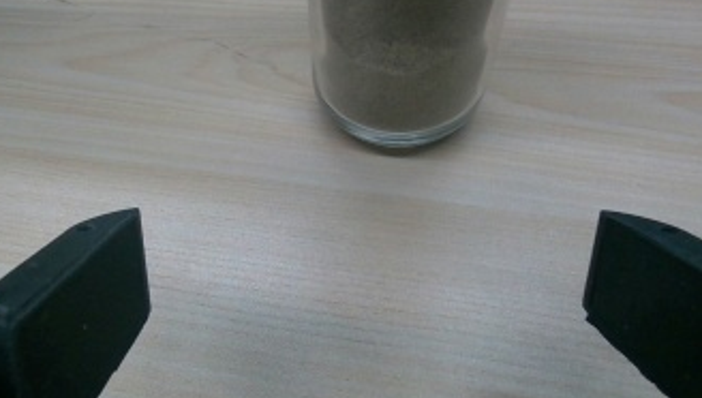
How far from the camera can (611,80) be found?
0.238 m

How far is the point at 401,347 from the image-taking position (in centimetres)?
15.8

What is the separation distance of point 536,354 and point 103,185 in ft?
0.607

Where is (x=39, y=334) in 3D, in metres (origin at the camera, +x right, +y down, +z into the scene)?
(-0.040, 0.017, 0.057)

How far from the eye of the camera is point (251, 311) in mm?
165

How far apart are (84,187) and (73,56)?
10.6 cm

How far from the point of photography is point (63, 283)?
2.43 inches

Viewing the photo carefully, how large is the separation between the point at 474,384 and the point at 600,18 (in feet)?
0.737

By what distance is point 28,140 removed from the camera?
0.714ft

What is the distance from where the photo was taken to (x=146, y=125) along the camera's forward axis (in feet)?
0.735

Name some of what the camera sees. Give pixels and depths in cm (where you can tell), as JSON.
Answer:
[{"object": "table", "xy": [193, 150], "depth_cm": 21.3}, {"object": "clear glass jar", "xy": [403, 37]}]

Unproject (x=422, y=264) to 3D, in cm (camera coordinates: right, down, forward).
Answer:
(2.7, 2.4, 17.7)

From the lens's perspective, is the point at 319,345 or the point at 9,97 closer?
the point at 319,345

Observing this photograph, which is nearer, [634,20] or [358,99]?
[358,99]

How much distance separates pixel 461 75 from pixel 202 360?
142 millimetres

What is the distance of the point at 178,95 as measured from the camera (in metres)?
0.237

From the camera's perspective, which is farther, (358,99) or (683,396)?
(358,99)

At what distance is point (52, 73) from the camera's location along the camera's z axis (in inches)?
9.81
